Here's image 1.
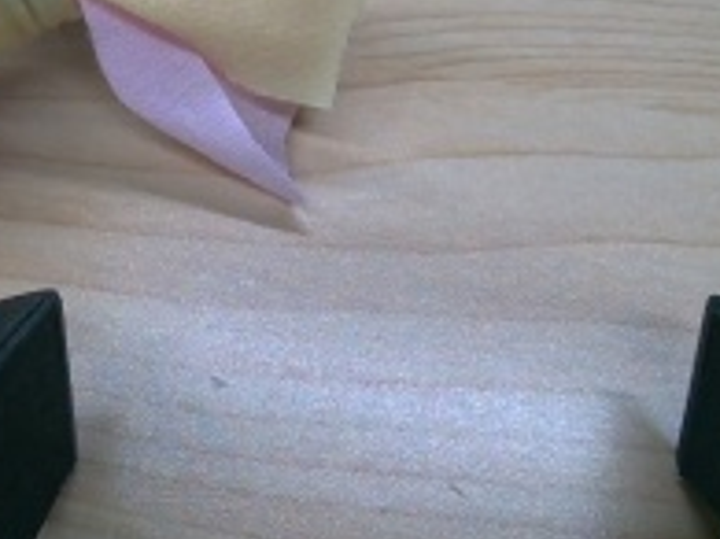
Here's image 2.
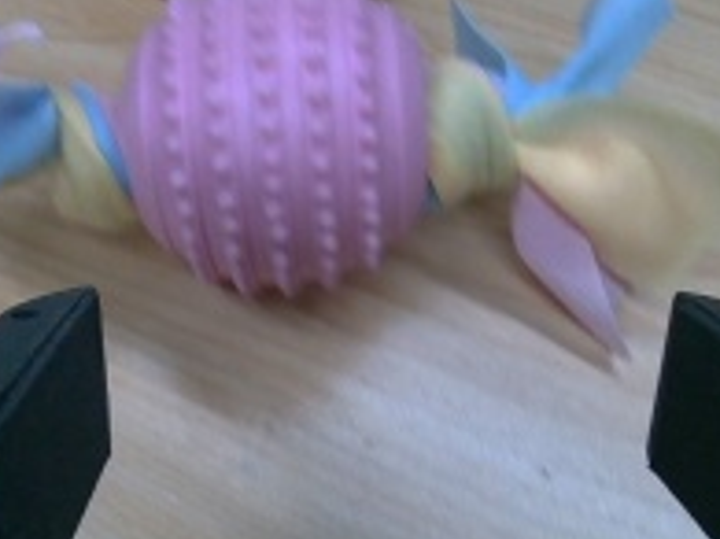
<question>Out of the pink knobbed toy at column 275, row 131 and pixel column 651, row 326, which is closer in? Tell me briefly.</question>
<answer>Closer: the pink knobbed toy at column 275, row 131</answer>
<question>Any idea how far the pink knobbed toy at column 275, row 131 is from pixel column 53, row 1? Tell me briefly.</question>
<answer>approx 10.8 cm</answer>
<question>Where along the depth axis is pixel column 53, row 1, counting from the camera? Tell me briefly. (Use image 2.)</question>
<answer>About 19.6 cm.</answer>
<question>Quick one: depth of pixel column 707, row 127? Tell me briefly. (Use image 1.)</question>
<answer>I'd say 13.1 cm.</answer>
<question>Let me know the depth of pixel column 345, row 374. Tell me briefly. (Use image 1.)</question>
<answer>I'd estimate 10.6 cm.</answer>
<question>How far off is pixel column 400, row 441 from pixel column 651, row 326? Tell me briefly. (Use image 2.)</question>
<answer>About 5.9 cm apart.</answer>
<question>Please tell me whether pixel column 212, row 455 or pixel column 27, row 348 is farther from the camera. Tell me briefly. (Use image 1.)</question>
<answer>Pixel column 212, row 455 is the farther one.</answer>
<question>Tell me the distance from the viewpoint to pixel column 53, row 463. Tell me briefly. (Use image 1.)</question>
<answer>Maybe 8.5 cm.</answer>
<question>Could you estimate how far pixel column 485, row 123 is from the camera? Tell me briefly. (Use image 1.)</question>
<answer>Looks like 12.9 cm.</answer>
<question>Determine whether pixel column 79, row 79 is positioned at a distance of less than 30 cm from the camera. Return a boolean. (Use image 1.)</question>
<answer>true</answer>
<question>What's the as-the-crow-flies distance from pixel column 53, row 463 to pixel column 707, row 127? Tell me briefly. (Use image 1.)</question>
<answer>Close to 10.8 cm.</answer>
